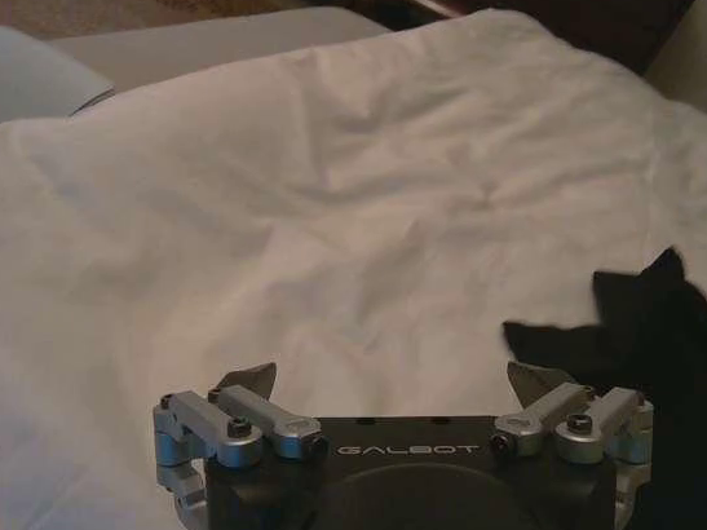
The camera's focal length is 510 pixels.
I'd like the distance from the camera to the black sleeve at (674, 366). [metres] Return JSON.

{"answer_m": 0.351}

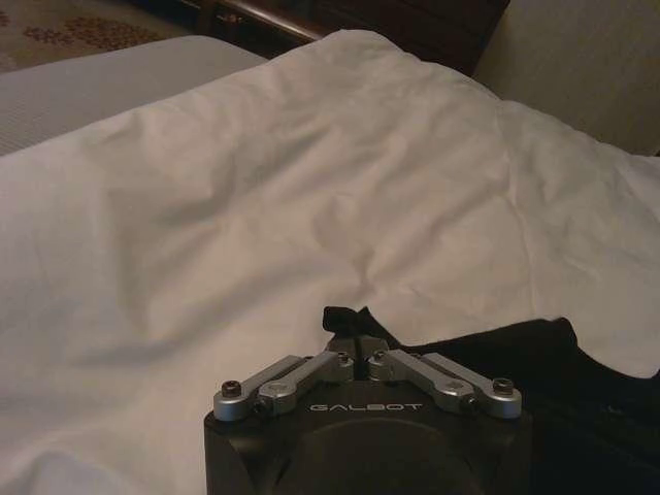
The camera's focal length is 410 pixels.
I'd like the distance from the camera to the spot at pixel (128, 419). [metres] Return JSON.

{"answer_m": 0.211}

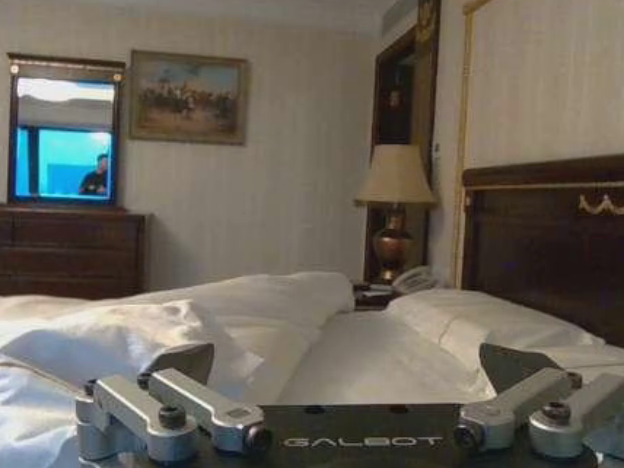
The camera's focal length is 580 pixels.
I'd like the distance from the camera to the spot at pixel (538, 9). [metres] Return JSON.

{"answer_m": 2.130}

